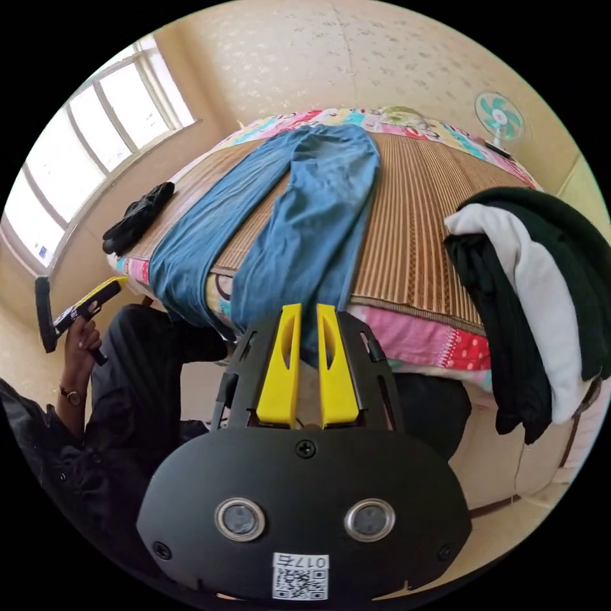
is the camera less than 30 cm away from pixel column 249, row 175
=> No.
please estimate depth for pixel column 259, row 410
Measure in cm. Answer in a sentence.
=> Pixel column 259, row 410 is at a depth of 6.0 cm.
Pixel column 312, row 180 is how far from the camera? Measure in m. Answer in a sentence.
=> Pixel column 312, row 180 lies at roughly 0.326 m from the camera.
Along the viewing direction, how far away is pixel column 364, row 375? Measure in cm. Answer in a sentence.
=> Pixel column 364, row 375 sits 7.2 cm from the camera.
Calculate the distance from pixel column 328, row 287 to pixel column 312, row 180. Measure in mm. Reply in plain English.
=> Straight-line distance, pixel column 328, row 287 to pixel column 312, row 180: 278 mm.
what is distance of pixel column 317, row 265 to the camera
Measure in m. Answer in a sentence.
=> The estimated depth of pixel column 317, row 265 from the camera is 0.224 m.
